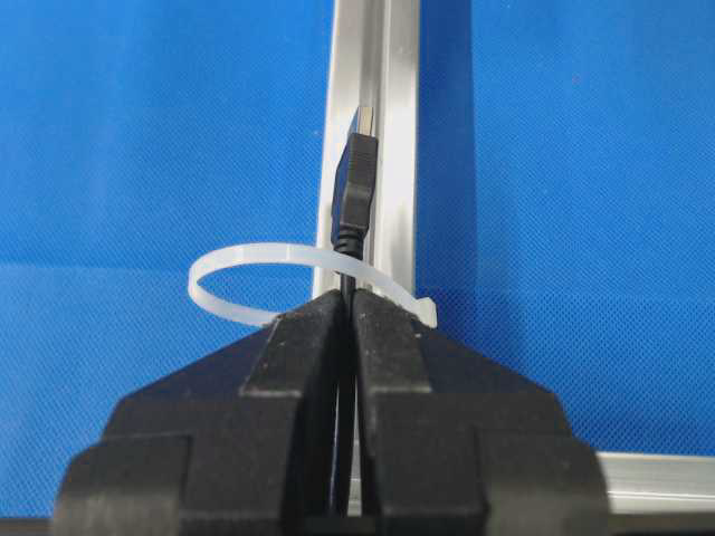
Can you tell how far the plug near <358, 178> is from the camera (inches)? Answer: 6.4
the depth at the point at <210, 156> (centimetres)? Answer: 26.5
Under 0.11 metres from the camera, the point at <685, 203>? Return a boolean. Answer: False
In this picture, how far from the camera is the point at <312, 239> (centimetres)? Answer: 25.1
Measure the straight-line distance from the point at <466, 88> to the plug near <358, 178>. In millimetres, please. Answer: 134
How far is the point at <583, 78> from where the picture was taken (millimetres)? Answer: 281
